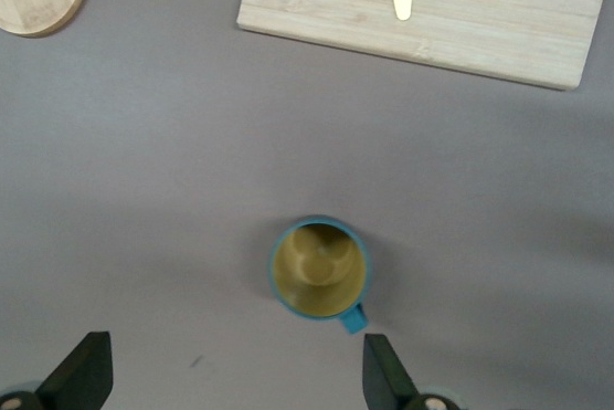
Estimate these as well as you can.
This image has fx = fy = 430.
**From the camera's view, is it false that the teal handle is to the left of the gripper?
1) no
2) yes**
2

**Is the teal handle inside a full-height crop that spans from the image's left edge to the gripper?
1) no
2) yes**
1

